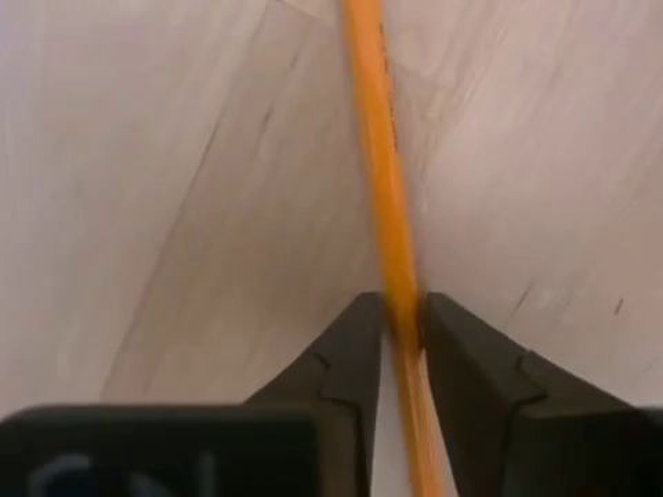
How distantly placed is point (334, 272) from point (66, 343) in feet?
0.183

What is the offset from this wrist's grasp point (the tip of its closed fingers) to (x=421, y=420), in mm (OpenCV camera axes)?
(4, 20, -10)

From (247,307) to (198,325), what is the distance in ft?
0.035

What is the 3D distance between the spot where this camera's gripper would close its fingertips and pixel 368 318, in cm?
2.3

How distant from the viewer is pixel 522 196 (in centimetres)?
8.8

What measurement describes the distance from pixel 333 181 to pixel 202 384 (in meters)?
0.051

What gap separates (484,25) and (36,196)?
0.289 ft

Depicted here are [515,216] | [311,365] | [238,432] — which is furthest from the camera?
[515,216]

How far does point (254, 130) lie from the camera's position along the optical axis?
8.3 centimetres

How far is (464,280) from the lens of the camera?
3.61 inches

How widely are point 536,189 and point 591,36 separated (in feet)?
0.097

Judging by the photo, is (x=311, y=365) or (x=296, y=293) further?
(x=296, y=293)

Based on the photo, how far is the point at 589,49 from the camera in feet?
0.266

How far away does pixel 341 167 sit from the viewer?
85 millimetres

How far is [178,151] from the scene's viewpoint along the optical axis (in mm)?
84

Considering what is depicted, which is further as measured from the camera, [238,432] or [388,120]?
[388,120]

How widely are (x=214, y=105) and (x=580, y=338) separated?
0.090 meters

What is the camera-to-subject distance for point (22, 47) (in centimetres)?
7.9

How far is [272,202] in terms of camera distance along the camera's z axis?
87 mm

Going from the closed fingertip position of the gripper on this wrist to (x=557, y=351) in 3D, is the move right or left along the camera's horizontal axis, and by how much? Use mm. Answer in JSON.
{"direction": "right", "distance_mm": 34}

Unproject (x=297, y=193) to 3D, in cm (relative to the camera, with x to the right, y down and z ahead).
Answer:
(-0.6, -1.0, 8.6)

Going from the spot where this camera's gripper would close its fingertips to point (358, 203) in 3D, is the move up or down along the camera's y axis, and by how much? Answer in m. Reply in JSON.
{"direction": "up", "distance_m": 0.027}

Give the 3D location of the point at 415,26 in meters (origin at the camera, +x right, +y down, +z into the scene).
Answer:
(0.015, -0.040, 0.080)

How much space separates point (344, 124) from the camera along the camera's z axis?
8.4 centimetres

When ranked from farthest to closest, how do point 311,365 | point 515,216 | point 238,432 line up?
point 515,216 → point 311,365 → point 238,432

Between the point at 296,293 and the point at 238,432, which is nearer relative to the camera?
the point at 238,432

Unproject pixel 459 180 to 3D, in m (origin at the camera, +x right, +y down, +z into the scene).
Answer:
(0.025, -0.013, 0.087)
